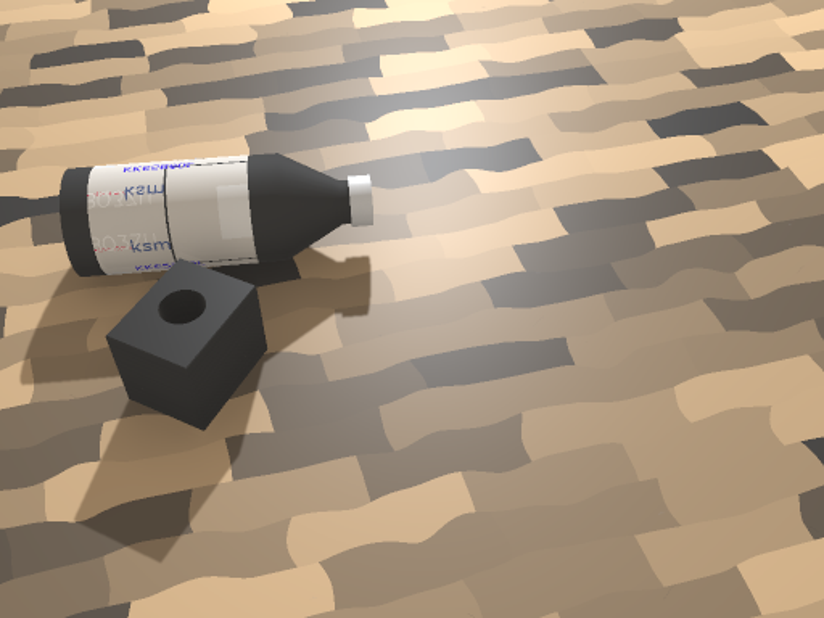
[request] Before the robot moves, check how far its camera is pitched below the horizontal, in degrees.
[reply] about 47°
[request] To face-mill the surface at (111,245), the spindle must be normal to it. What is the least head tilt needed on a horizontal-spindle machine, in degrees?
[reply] about 14°
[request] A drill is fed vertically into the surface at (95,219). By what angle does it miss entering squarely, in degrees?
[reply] about 48°
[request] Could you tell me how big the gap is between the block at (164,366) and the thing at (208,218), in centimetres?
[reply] about 2.5 cm
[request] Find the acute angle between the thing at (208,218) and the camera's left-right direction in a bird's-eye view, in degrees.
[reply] about 7°
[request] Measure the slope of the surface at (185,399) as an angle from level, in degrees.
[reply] about 90°
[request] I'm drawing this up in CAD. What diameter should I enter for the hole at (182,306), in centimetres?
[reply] about 2.4 cm
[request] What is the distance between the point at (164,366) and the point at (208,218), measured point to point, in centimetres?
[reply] about 10.2 cm
